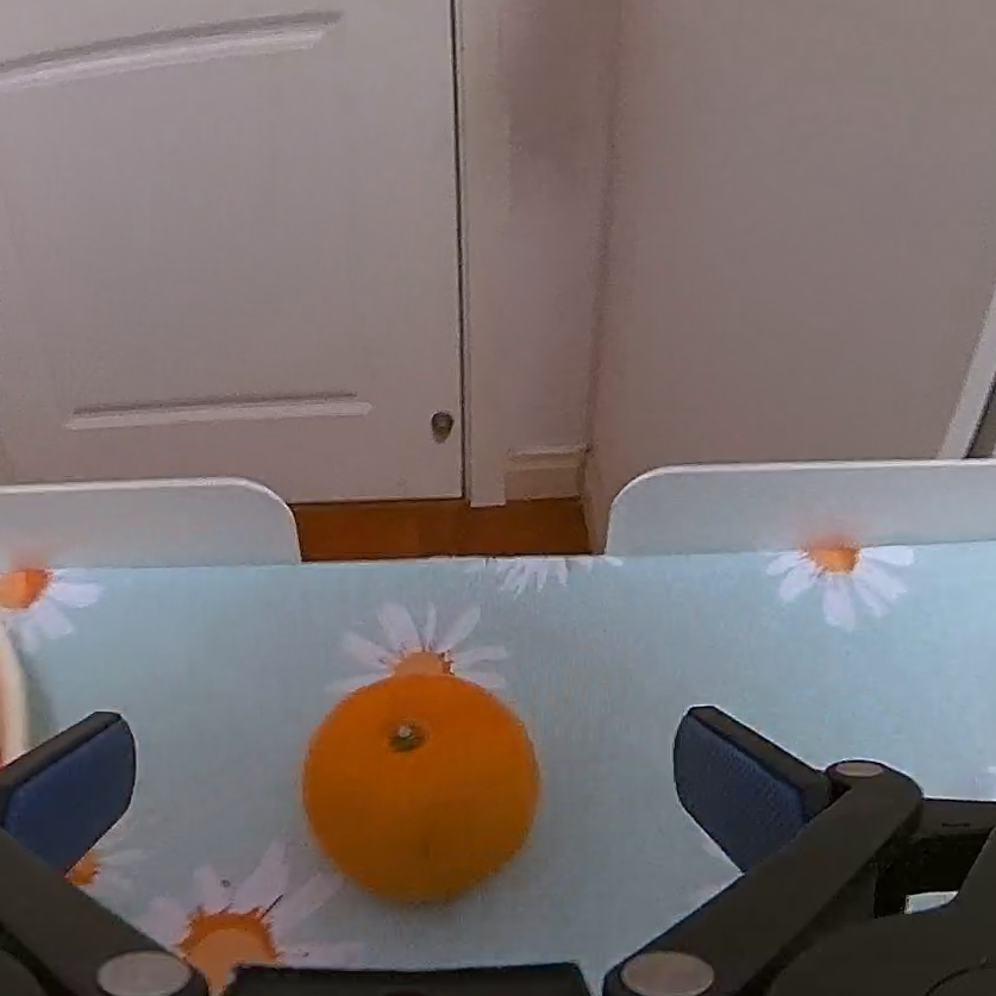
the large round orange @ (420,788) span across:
5.8 cm
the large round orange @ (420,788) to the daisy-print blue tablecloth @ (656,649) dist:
10.8 cm
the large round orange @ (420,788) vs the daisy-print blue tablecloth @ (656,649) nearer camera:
the large round orange
